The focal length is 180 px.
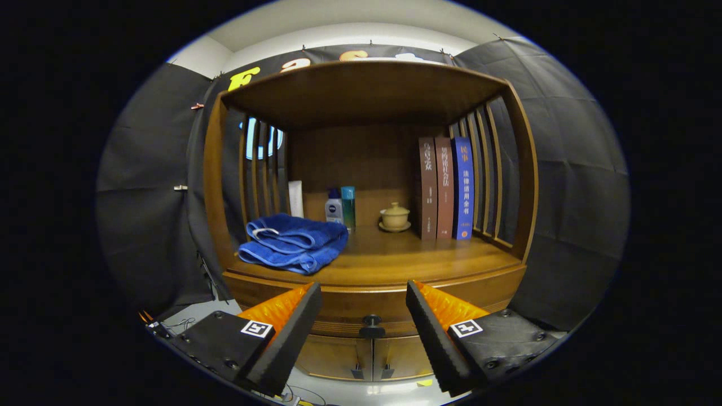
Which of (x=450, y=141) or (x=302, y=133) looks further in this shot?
(x=302, y=133)

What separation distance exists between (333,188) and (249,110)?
1.122 feet

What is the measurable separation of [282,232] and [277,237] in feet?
0.06

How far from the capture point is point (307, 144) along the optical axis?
21.66 inches

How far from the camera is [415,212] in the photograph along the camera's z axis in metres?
0.49

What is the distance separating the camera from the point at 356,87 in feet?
0.91

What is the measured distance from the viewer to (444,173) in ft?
1.27

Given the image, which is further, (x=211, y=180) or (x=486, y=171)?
(x=486, y=171)

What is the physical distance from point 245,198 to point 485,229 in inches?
21.39

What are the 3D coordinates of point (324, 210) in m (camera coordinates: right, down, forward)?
(-0.133, -0.003, 0.587)

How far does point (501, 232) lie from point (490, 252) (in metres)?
0.66

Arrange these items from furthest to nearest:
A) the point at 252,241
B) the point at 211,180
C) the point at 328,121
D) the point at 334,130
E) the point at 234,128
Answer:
the point at 234,128, the point at 334,130, the point at 328,121, the point at 252,241, the point at 211,180

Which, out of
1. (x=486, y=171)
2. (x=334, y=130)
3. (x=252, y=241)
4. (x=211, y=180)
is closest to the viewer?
(x=211, y=180)

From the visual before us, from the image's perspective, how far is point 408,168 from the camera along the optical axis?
550 mm

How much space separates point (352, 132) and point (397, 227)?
0.37 metres

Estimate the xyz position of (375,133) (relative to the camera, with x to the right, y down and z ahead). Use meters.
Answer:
(0.032, -0.278, 0.537)

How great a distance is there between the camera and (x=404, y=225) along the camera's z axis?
489mm

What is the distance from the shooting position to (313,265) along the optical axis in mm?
259

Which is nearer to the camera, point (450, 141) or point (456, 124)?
point (450, 141)

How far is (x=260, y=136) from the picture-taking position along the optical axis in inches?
15.50

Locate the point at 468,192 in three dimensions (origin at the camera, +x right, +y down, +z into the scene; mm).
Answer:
(234, -47, 371)

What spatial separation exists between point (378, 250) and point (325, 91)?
38.5cm

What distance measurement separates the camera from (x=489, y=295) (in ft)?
0.73
